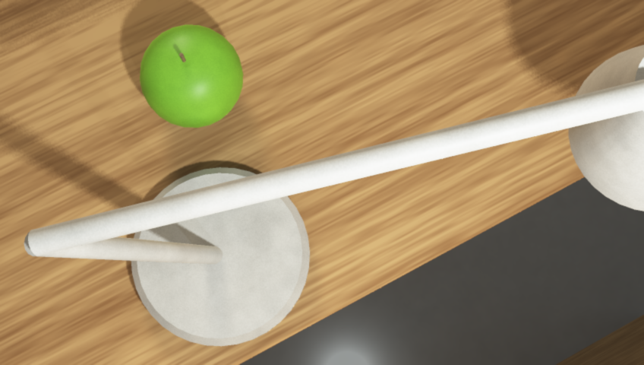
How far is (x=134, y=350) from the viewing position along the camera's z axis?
51.3cm

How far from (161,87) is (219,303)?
0.145 m

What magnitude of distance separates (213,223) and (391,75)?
0.168m

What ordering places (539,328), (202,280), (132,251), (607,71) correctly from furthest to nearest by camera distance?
(539,328), (202,280), (132,251), (607,71)

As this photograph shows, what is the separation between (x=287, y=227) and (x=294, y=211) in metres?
0.012

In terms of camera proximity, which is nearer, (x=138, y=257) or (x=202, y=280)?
(x=138, y=257)

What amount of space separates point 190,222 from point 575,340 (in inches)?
42.15

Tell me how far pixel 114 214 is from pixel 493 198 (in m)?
0.298

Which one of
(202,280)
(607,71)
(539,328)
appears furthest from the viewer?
(539,328)

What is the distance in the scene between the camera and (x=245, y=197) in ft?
1.037

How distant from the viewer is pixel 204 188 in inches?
12.62

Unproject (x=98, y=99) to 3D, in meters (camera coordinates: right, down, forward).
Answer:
(-0.161, -0.060, 0.547)

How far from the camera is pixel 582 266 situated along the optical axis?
1.417 metres

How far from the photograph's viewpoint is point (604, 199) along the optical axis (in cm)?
144.2

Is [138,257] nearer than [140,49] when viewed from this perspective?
Yes

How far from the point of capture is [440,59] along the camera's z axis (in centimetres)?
55.5

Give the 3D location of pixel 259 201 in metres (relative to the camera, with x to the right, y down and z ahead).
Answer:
(-0.026, 0.008, 0.318)

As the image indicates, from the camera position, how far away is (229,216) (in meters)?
0.513

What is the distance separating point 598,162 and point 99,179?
0.336 m

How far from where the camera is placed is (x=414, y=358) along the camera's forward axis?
1.383 m

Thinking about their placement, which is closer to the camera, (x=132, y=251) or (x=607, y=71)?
(x=607, y=71)

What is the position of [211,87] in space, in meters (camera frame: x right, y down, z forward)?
(-0.071, -0.061, 0.490)

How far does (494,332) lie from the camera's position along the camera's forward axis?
1393 millimetres
